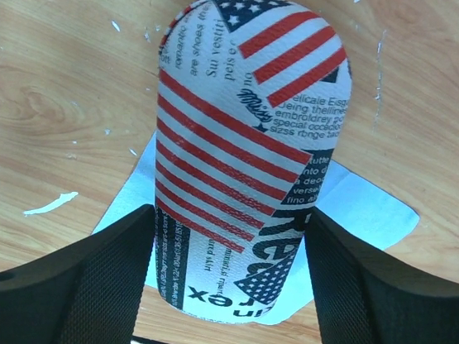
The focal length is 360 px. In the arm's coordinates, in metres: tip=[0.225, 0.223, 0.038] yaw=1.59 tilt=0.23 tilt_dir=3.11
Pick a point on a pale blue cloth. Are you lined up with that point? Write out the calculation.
Pale blue cloth: pixel (375, 217)
Where the gripper would land: (228, 211)
Error right in the image ≈ 0.075 m
Error up in the image ≈ -0.026 m
Image right, in the arm's axes = (cos(yaw), sin(yaw)) = (cos(1.59), sin(1.59)) = (-0.019, 1.000)
Image up, in the arm's axes = (-sin(yaw), cos(yaw)) = (-1.000, -0.019)
Move = error right × image right + error up × image up = 0.075 × (-0.019, 1.000) + (-0.026) × (-1.000, -0.019) = (0.025, 0.075) m
New position = tip + move = (0.225, 0.223) + (0.025, 0.075) = (0.250, 0.298) m
Distance to move = √(0.025² + 0.075²) = 0.079 m
Lined up (within 0.02 m)? 0.079 ≥ 0.02, so no
